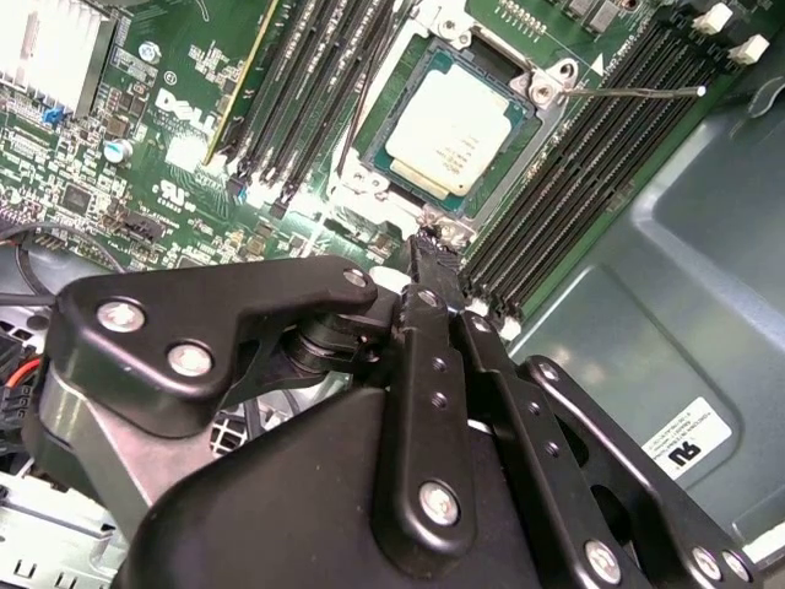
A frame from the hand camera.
(1) Tell me how wide the cpu is. Roughly is fine.
Solution: 0.04m
(2) Distance of the cpu from the lens? Roughly is fine.
Solution: 0.20m
(3) Give the 3D distance separating the green circuit board at (184, 74) and the cpu at (449, 128). Roughly is fine.
Solution: 0.11m
